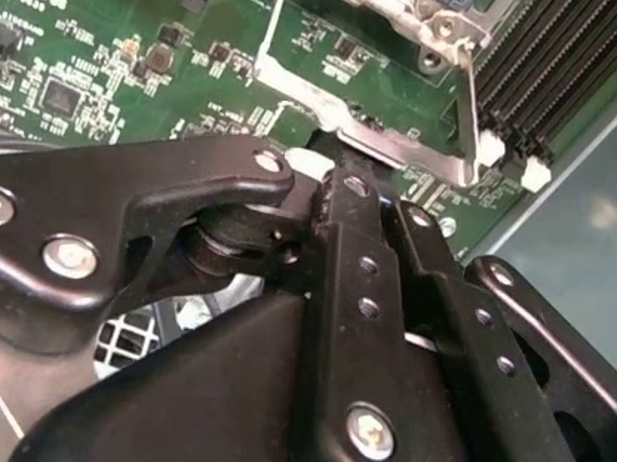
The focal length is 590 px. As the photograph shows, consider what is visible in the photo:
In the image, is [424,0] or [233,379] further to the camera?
[424,0]

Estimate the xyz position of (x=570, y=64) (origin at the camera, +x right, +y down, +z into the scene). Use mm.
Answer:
(85, -54, 186)

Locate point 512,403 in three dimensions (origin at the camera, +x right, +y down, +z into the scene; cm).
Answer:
(2.7, 2.3, 7.9)

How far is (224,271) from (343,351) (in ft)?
0.143

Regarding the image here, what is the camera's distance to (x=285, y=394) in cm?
7.1

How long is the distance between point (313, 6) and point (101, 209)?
122 mm

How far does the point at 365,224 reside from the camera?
0.111 meters

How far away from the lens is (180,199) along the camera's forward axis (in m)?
0.094

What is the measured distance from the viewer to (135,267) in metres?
0.096

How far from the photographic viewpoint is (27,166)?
7.9cm

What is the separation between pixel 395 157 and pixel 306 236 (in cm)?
4.8

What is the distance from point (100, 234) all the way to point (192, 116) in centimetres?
13.1

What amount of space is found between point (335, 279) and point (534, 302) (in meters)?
0.051

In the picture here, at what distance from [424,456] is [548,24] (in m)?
0.154

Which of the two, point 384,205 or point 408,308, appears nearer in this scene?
point 408,308

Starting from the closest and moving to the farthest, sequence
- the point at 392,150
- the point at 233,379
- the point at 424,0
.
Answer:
the point at 233,379 < the point at 392,150 < the point at 424,0

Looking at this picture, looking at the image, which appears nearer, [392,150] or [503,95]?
[392,150]

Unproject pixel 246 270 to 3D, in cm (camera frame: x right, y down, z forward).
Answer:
(-1.2, 0.7, 11.3)

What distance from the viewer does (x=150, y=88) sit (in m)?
0.193

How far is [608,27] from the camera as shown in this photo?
0.180 m

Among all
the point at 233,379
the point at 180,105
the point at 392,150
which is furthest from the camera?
the point at 180,105

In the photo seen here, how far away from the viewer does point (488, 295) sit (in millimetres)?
104

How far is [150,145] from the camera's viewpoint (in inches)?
3.91
